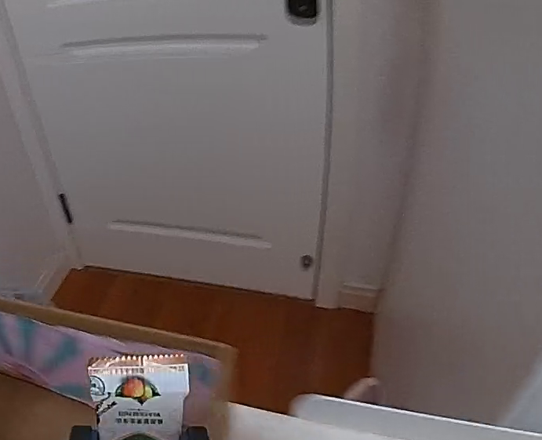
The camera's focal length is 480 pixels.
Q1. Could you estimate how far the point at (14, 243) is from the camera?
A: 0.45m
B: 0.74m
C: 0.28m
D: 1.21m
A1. D

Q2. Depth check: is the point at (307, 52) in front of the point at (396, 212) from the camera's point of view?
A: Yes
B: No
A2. A

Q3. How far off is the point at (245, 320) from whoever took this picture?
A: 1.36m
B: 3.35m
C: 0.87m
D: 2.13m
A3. A

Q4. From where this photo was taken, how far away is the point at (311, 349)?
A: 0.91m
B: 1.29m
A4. B

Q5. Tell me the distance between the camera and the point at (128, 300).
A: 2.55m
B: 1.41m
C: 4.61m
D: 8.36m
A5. B

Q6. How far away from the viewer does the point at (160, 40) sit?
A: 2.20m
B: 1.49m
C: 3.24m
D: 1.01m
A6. D

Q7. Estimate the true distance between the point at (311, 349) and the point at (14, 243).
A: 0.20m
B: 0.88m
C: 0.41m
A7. B

